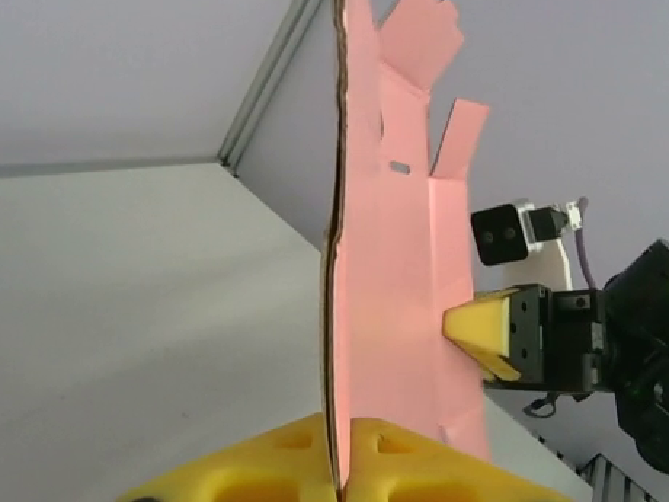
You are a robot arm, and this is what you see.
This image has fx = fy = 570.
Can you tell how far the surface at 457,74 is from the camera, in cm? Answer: Estimated at 74.6 centimeters.
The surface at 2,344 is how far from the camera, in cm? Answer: About 44.6 centimeters from the camera.
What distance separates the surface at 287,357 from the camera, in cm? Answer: That's 61.1 centimeters.
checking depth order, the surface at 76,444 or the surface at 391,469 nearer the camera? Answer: Pretty sure it's the surface at 391,469.
